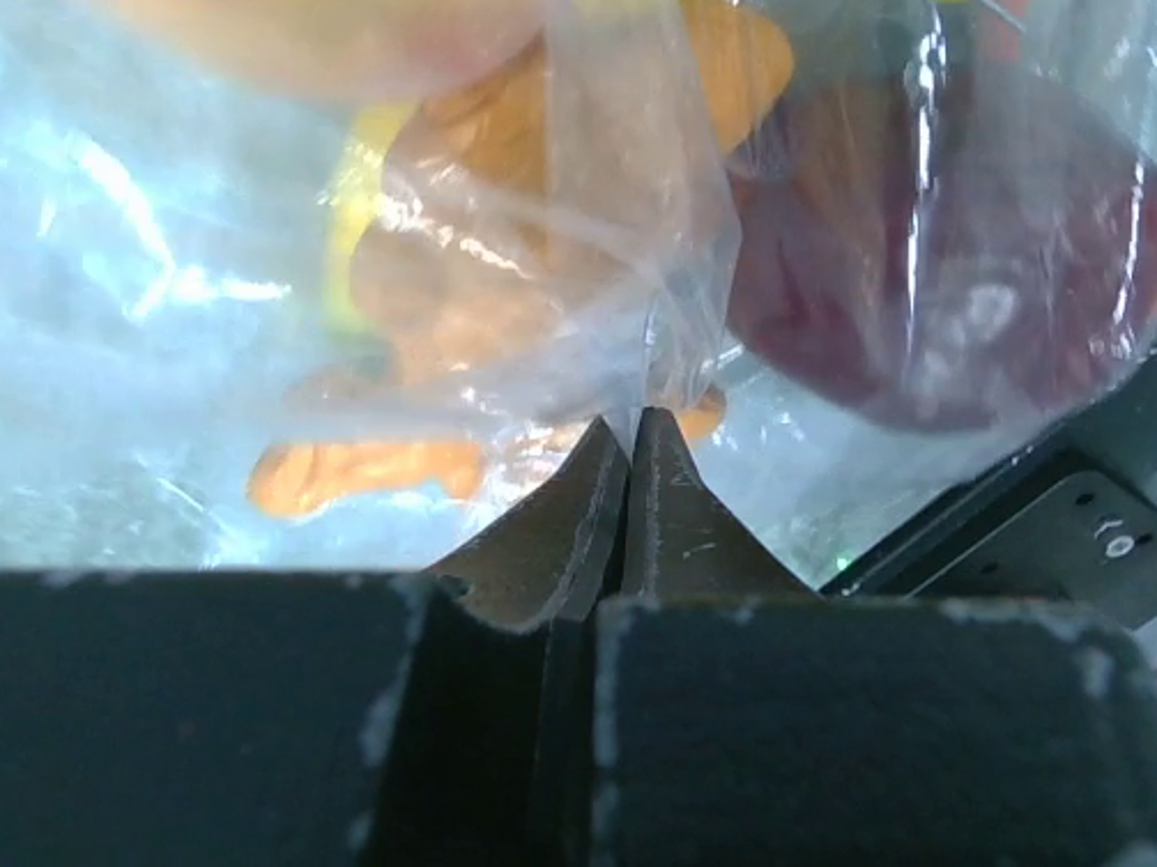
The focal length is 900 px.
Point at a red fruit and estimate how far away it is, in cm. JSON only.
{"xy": [960, 240], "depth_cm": 22.7}
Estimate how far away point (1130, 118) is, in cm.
21.6
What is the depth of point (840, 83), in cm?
20.2
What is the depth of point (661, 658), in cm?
3.2
